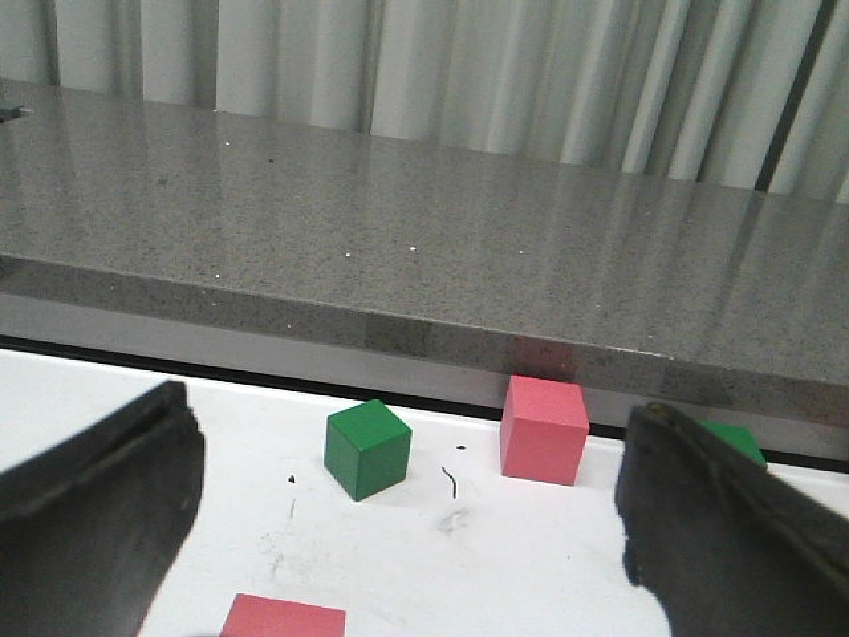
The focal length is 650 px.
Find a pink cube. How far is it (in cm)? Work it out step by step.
Pixel: (544, 424)
Endpoints: (536, 479), (552, 380)
Apparent size = √((552 - 536)² + (479 - 380)²) = 100 px
Physical size ≈ 8.2 cm
Depth = focal length × physical size / apparent size = 650 × 8.2 / 100 = 53.3 cm
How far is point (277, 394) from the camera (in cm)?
59.3
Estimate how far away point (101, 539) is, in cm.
7.5
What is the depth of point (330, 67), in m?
1.099
